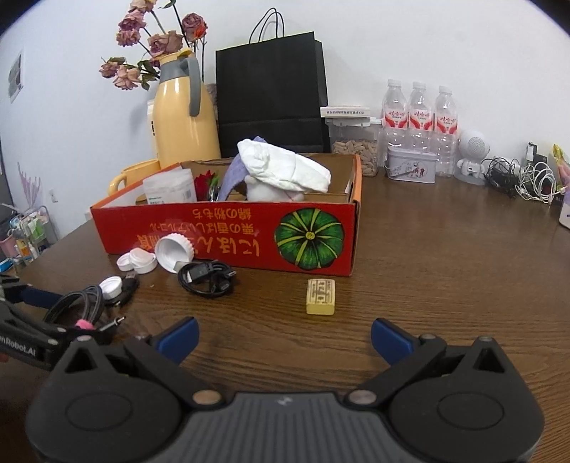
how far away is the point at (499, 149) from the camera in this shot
I'd say 48.0 centimetres.

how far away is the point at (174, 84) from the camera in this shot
I'd say 41.8 centimetres.

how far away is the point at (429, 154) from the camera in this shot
I'd say 46.2 centimetres.

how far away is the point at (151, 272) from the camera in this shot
I'd say 26.5 centimetres.

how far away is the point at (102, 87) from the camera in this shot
I'd say 69.7 centimetres.

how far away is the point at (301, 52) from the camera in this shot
I'd say 43.1 centimetres.

